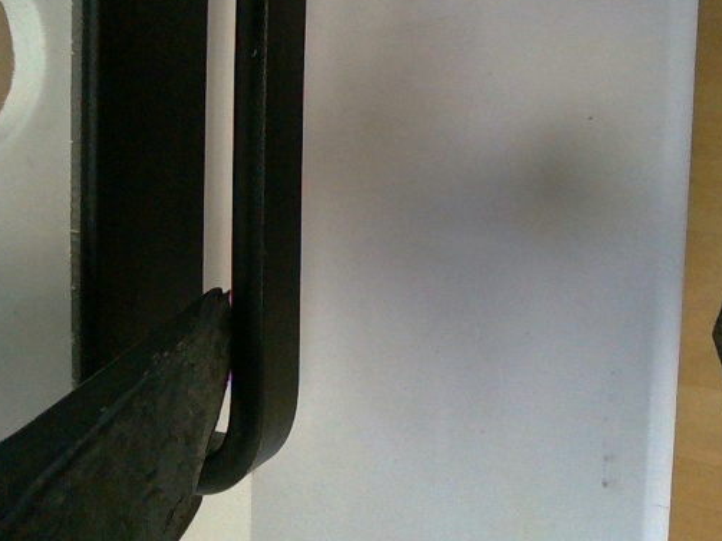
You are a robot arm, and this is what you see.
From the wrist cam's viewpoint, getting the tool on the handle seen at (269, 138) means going up.
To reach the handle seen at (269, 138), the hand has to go left.
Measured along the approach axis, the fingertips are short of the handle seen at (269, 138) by 6 mm.
